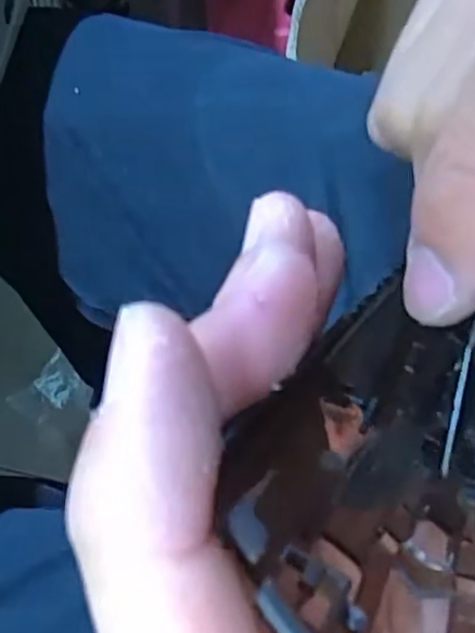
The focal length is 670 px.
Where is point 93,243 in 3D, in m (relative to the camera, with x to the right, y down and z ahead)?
(-0.077, -0.039, 0.344)

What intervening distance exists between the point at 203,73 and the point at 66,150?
0.08 meters

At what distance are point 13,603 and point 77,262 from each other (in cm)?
16.9

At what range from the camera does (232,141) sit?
0.33 meters

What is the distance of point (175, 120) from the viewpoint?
1.066 ft

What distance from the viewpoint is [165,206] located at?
33.8cm

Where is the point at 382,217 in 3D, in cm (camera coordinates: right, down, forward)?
(7.1, -5.0, 34.3)

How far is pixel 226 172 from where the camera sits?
336 millimetres

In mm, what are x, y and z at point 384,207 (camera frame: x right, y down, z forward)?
(72, -55, 342)

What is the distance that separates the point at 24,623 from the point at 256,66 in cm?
28.4

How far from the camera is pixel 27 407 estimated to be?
926 millimetres

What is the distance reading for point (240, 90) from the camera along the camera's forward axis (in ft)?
1.09

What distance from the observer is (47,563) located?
0.29 meters

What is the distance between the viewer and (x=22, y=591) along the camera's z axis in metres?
0.28

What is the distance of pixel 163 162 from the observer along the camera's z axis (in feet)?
1.08
